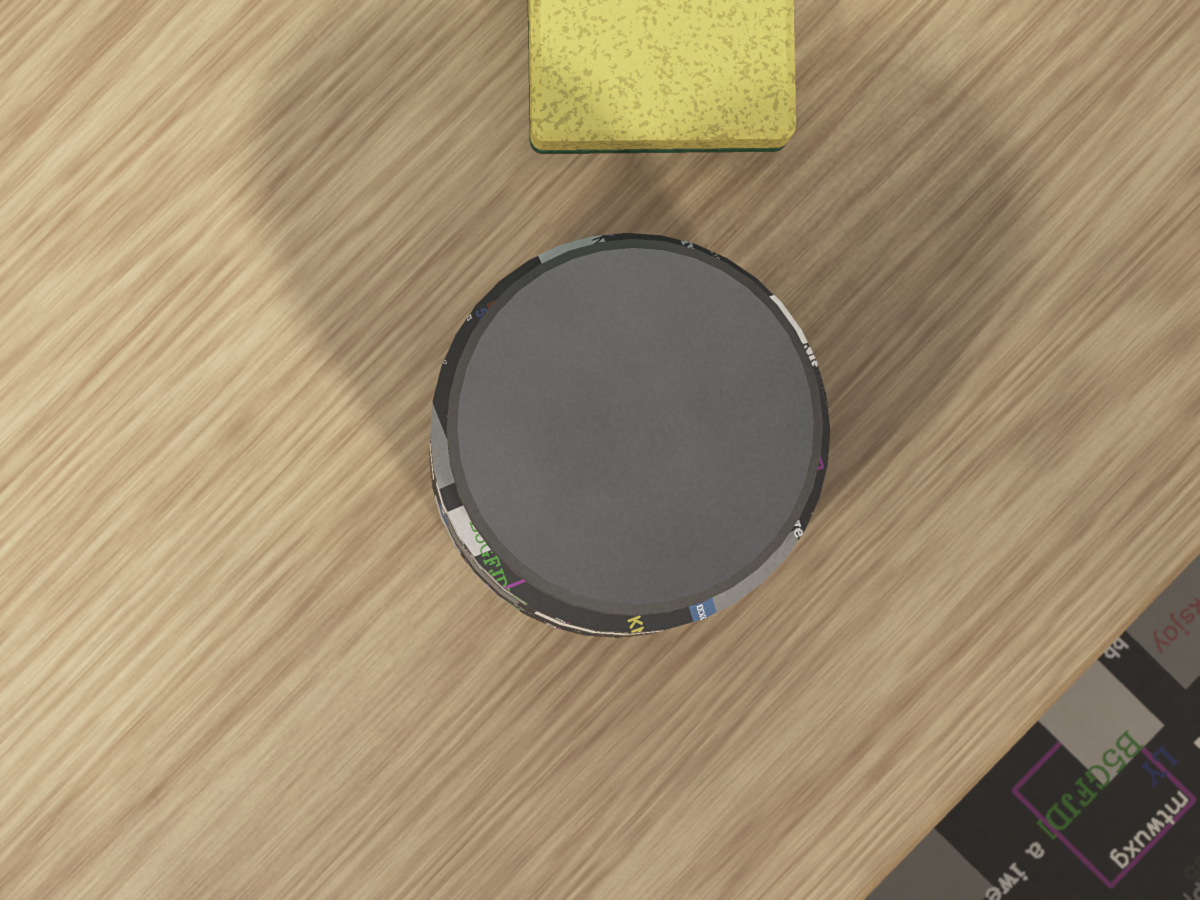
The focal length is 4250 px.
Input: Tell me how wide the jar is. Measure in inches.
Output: 3.2 inches.
